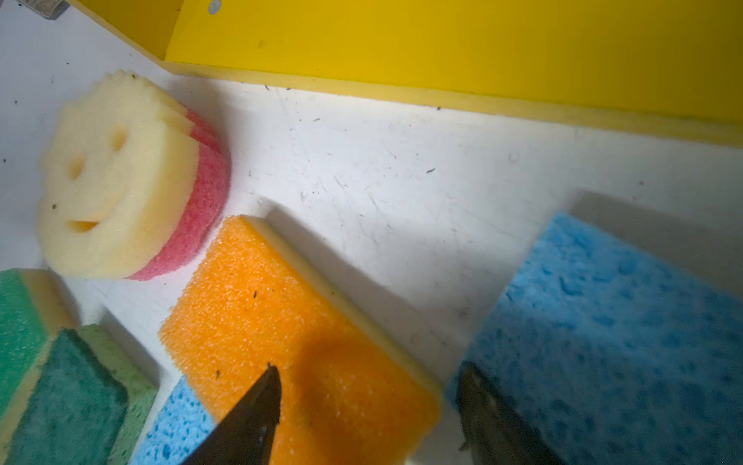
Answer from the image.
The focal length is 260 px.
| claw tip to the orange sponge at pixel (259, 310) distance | 5.3 cm |
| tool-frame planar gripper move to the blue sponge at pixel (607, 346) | 7.2 cm to the right, 2.3 cm up |
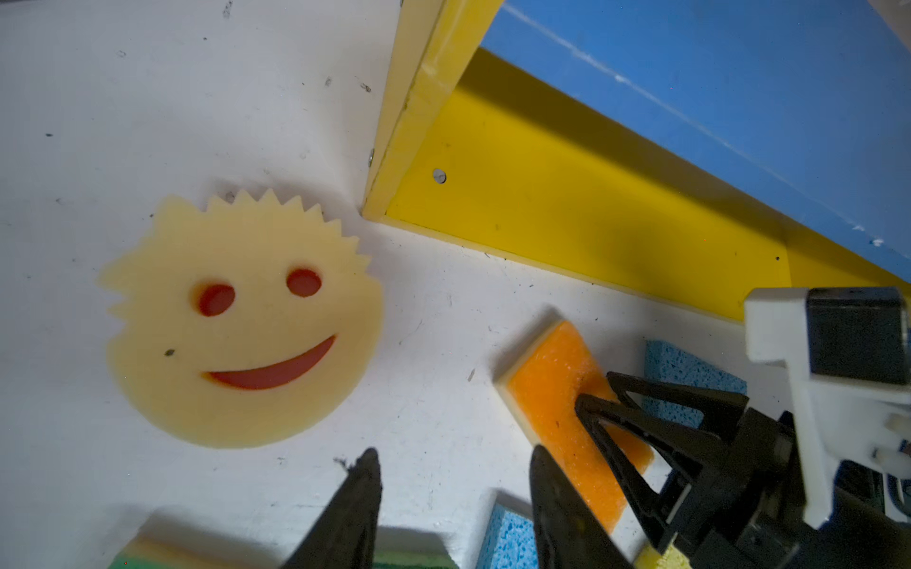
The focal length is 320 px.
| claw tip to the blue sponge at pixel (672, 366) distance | 25.5 cm |
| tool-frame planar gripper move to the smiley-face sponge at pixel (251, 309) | 8.4 cm to the left, 1.6 cm up |
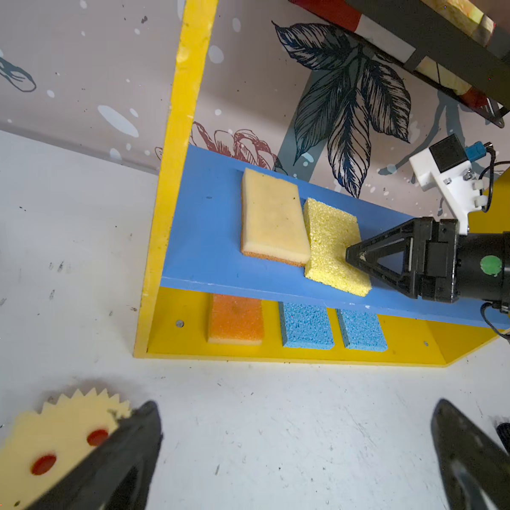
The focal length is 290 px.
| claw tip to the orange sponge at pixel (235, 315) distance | 28.6 cm |
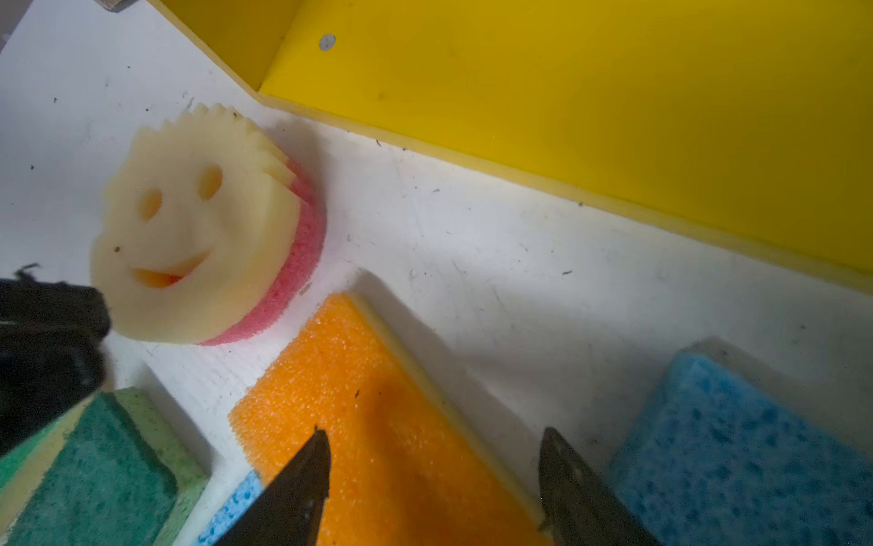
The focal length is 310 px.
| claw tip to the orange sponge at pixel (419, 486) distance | 2.0 cm |
